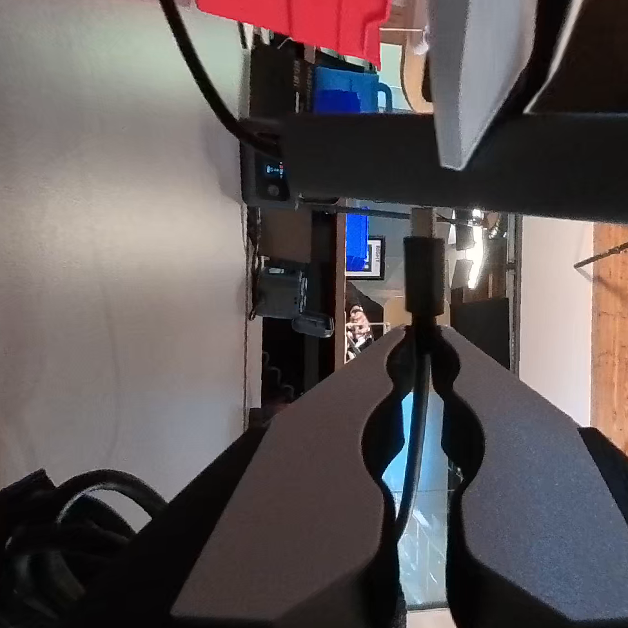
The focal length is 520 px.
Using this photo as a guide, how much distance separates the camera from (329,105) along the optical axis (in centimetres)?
199.2

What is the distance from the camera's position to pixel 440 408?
13.192 feet

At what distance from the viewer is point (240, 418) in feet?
1.722

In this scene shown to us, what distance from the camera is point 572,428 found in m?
0.085

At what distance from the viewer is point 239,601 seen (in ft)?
0.217

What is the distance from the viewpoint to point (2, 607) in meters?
0.114

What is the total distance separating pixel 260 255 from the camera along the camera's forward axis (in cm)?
65.8

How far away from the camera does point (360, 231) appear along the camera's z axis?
2.121 m

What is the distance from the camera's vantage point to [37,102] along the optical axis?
15.4 centimetres
